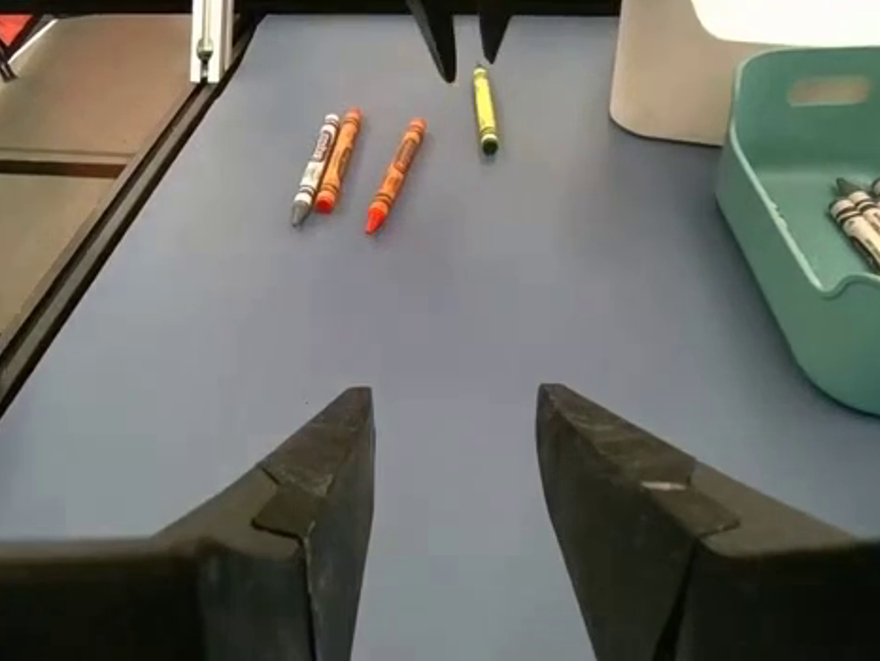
To face the orange crayon @ (395, 172) head-on, the arm should shift in its camera frame up.
To face the yellow crayon @ (484, 106) head-on, the arm should shift in its camera frame up.
To face the teal tray @ (858, 114) head-on, the arm should shift in its camera frame up.
Measured left/right from the fingertips, the teal tray @ (858, 114) sits 8 inches right.
In the pointing direction, the distance still to close between the jaws and the yellow crayon @ (484, 106) is 10 inches.
